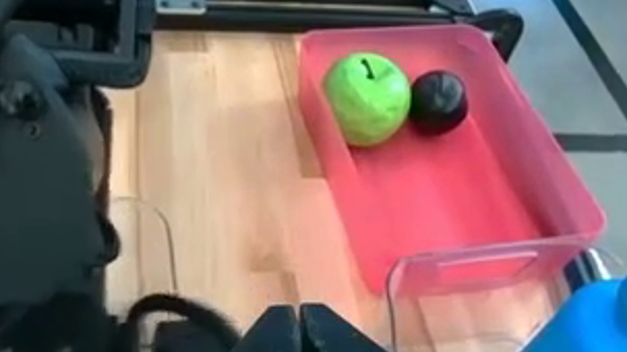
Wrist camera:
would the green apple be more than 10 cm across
No
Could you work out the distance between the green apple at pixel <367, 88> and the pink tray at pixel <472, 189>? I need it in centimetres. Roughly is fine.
14 cm
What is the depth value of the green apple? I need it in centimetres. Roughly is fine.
57 cm
